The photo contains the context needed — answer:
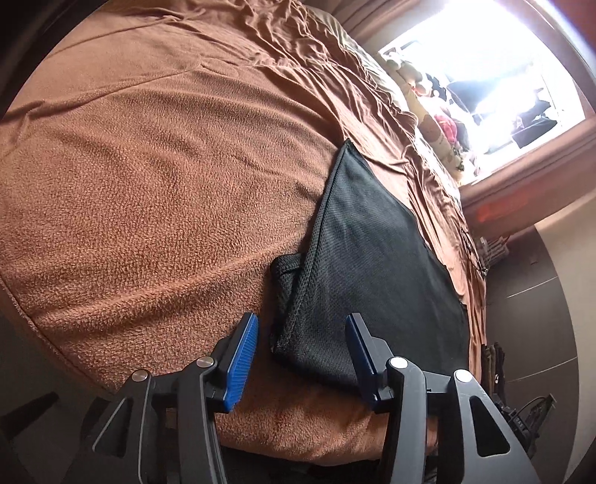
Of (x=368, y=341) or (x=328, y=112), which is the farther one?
(x=328, y=112)

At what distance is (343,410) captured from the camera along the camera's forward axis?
0.424 feet

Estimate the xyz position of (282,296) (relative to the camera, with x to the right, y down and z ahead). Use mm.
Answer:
(-10, 22, 130)

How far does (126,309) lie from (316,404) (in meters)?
0.117

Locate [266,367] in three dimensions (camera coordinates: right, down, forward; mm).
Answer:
(-18, 58, 111)

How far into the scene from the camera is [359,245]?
0.697 feet

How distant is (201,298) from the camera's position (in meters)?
0.100

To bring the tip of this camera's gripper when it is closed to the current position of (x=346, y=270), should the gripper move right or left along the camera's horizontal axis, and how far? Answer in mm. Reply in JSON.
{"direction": "right", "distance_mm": 39}

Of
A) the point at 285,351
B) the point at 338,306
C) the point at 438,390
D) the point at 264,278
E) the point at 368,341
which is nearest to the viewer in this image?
the point at 438,390

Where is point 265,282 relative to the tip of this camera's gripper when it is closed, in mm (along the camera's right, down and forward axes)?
(-20, -21, 1)

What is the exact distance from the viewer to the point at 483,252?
1342 mm

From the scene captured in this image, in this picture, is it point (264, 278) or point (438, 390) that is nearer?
point (438, 390)

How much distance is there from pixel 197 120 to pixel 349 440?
10.43 inches

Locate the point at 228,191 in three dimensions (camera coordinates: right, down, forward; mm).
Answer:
(-46, -44, 139)

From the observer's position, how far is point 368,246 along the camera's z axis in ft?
0.739

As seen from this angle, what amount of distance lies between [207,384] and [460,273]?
2.584 feet

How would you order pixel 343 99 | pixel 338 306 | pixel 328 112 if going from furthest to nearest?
pixel 343 99 → pixel 328 112 → pixel 338 306

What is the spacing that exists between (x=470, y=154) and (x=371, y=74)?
4.135 feet

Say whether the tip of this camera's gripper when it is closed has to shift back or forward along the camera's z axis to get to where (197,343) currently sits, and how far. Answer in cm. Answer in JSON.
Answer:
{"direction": "back", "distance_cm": 3.8}

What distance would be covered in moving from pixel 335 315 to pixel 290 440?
0.088m

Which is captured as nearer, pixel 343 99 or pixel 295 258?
pixel 295 258

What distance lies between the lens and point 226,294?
112 mm

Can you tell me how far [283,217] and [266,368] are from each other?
0.340 feet

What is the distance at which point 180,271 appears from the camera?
99 millimetres

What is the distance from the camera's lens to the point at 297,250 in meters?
0.160

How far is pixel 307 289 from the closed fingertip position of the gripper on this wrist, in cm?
1.8

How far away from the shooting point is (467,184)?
4.324 feet
